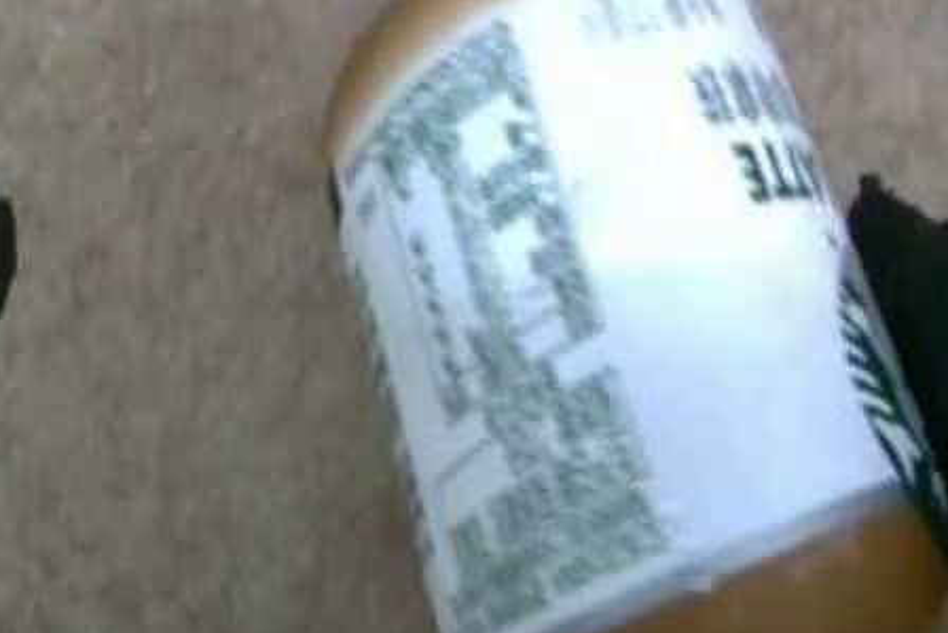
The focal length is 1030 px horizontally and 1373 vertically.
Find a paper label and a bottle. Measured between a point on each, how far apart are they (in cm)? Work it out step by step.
Paper label: pixel (648, 390), depth ≈ 9.8 cm
Bottle: pixel (684, 523), depth ≈ 9.4 cm
Offset across the image ≈ 0.9 cm
Depth offset = 9.8 - 9.4 = 0.4 cm
Straight-line distance = sqrt(offset across the image^2 + depth offset^2) = sqrt(0.9^2 + 0.4^2) = 1.0 cm
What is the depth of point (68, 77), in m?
0.159
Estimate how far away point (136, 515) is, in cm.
13.8
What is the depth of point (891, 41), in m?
0.158
